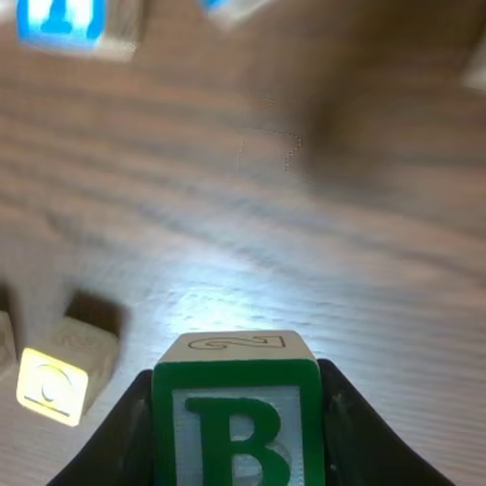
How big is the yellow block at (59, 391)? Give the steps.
Real span ≈ 3.0 cm
Edges: (19, 374), (83, 401)
Span in pixels = √((83 - 19)² + (401 - 374)²) = 69 px
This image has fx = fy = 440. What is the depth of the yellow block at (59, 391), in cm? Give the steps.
Distance from the camera = focal length × real span / span in pixels = 440 × 3.0 / 69 = 19.1 cm
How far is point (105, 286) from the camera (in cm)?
20.0
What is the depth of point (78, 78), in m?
0.18
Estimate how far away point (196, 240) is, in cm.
18.5
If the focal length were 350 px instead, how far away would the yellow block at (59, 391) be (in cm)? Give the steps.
Distance from the camera = focal length × real span / span in pixels = 350 × 3.0 / 69 = 15.2 cm
